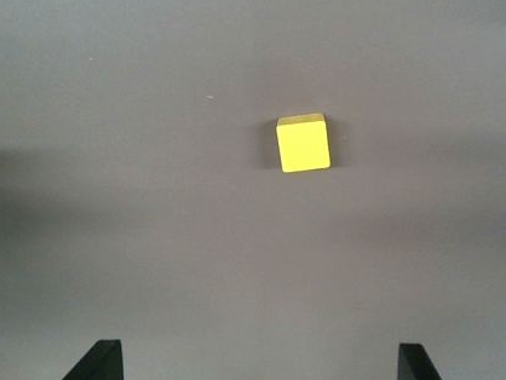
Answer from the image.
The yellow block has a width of 5.0cm.
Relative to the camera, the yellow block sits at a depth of 46.9cm.
